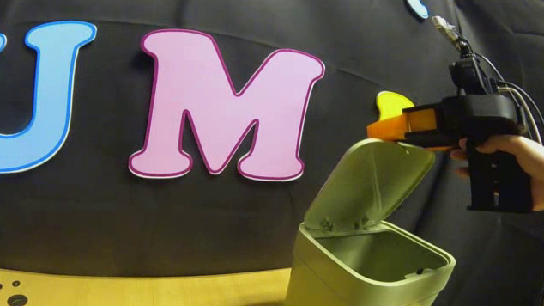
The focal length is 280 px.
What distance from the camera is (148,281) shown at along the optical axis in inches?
21.26

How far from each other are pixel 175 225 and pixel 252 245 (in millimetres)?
192

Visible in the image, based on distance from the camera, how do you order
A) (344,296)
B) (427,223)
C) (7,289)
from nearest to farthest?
(344,296) → (7,289) → (427,223)

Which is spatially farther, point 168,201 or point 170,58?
point 168,201

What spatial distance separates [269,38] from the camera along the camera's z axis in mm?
502

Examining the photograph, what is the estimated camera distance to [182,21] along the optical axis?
0.421m

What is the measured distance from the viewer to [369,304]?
243mm

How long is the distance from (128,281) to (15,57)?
610 mm

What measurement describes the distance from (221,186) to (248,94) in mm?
209

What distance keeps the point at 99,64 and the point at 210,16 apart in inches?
8.55

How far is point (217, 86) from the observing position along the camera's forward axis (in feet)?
1.556

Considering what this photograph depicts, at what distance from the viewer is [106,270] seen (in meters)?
0.484

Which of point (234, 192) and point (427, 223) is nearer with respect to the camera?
point (234, 192)

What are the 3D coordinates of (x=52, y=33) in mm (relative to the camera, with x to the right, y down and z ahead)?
(-345, -254, 313)

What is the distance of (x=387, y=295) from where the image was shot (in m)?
0.238

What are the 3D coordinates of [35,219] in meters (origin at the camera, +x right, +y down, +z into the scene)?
(-0.464, 0.130, 0.380)

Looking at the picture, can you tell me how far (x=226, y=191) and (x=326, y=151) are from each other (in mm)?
246

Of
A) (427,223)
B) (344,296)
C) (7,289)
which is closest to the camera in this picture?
(344,296)

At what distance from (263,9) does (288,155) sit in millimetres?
344

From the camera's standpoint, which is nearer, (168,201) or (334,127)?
(168,201)

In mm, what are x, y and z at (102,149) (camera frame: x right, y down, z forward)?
(-288, -18, 411)

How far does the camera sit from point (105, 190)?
17.00 inches

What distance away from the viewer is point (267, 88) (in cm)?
51.9
